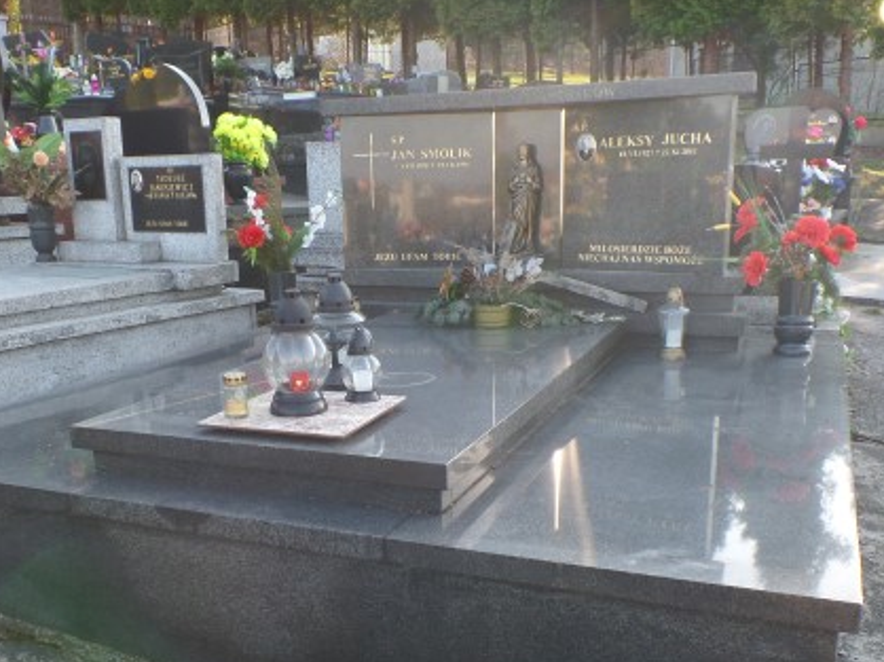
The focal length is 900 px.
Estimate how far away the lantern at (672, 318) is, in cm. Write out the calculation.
Edge pixels: (677, 286), (667, 357)
Real size ≈ 27.6 cm
Apparent size = √((677 - 667)² + (357 - 286)²) = 72 px
Depth = focal length × real size / apparent size = 900 × 27.6 / 72 = 345.0 cm
